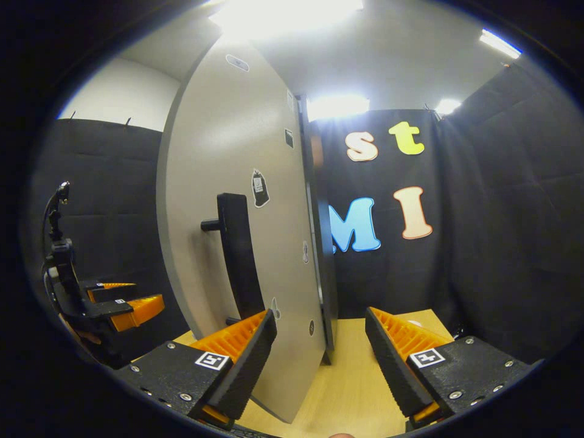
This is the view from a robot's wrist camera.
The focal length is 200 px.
How far off is the door @ (x=214, y=183) from whoever took this picture (millimeters)? No need to be exact. Leave out the unit.

173

distance camera the point at (x=187, y=309)
(in millimeters) No need to be exact. Leave out the unit.

122

As seen in the photo, which lies farther from the camera: the point at (x=458, y=214) or the point at (x=322, y=370)?

point at (x=458, y=214)

From this vantage point, how far off is the point at (x=455, y=232) (millimeters)? No need to be exact. Leave out the unit.

687

